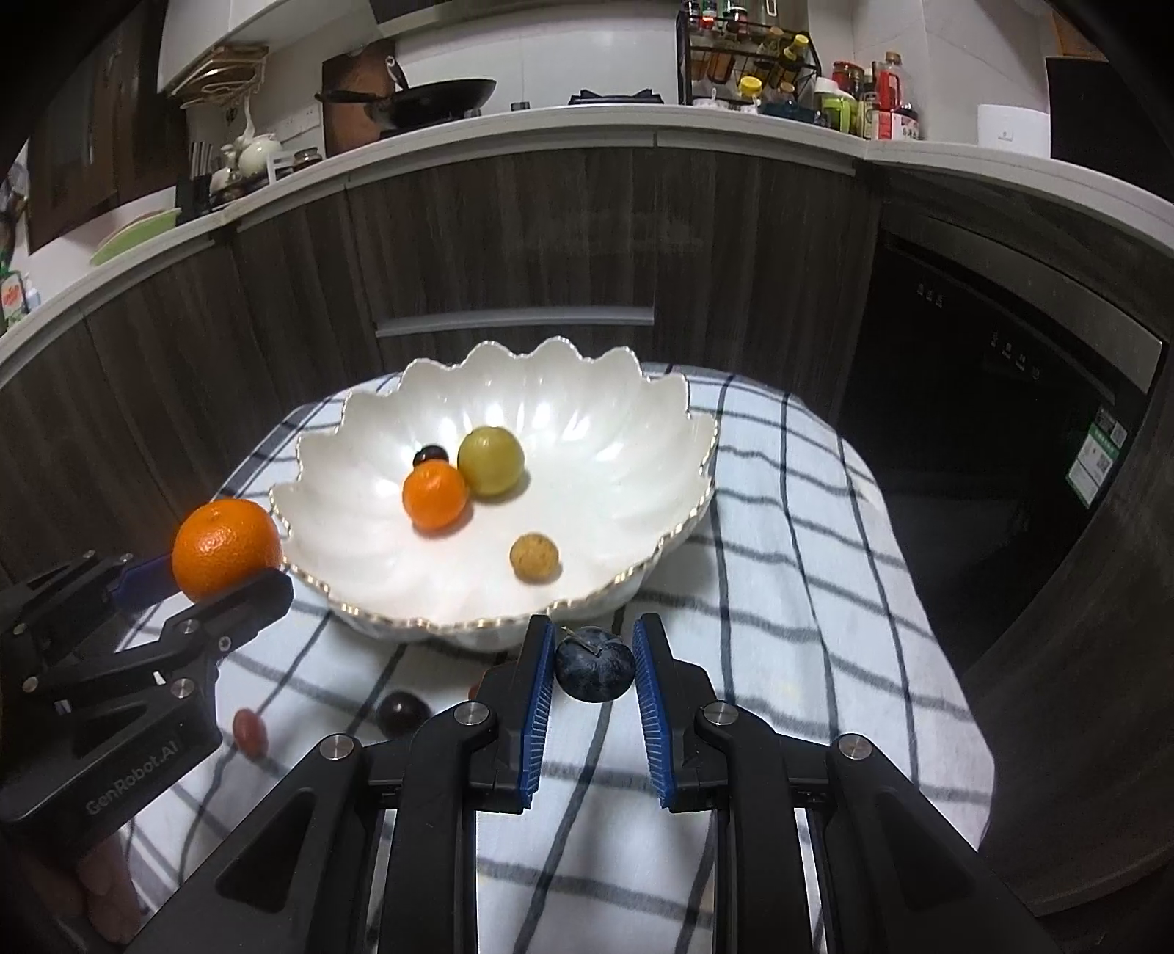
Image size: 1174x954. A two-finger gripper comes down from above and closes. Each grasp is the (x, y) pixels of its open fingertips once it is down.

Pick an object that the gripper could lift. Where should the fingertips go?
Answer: [[409, 550], [472, 477]]

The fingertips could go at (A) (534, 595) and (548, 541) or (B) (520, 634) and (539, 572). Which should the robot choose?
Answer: A

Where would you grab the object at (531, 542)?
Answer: [[503, 579], [570, 560]]

